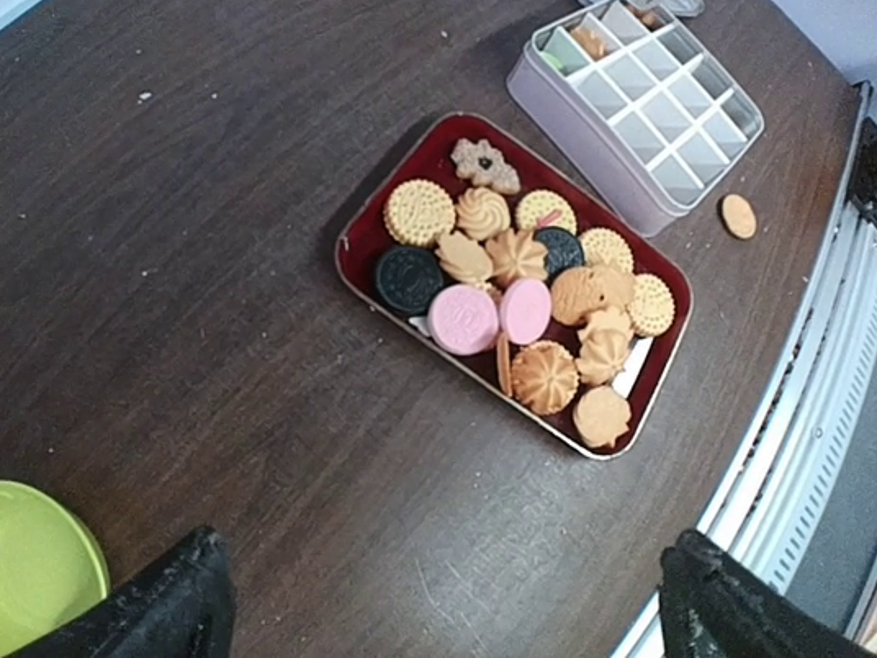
Input: Aligning with the lime bowl located at <18, 563>. Lateral correction? Vertical correction?
Output: You'd go 25.5 centimetres to the left and 16.3 centimetres down.
Input: What is the projected distance from the fingertips to the red tray located at <364, 241> along the approach direction?
Output: 27.4 centimetres or so.
Input: quick check: the red tray located at <364, 241> left or right of the tool tip
Output: I'm going with left.
Input: I need the approach-axis distance from the fingertips to the lime bowl located at <18, 563>.
Output: Estimated 7.7 centimetres.
